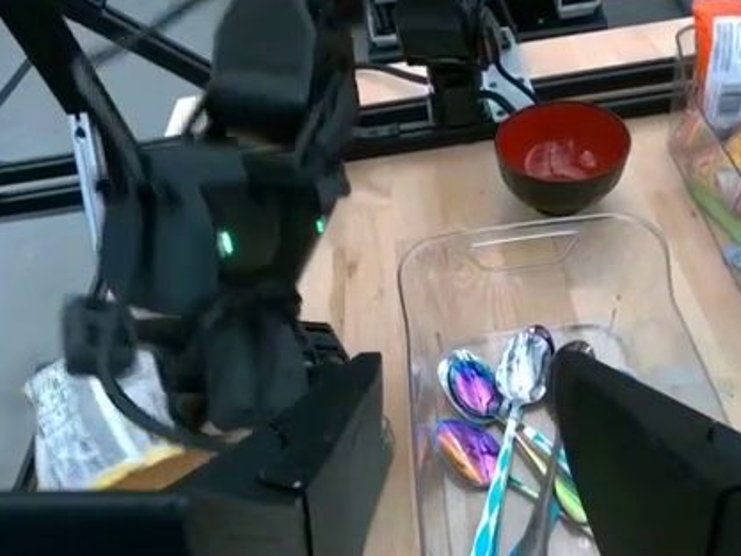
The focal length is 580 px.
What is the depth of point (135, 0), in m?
2.958
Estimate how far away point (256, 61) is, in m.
0.276
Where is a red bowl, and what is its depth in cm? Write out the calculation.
Location: (564, 137)
Endpoints: (500, 168), (630, 146)
Span in pixels = √((630 − 500)² + (168 − 146)²) = 132 px
Real span ≈ 11.0 cm
Depth = focal length × real span / span in pixels = 580 × 11.0 / 132 = 48.3 cm
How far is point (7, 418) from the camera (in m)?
1.468
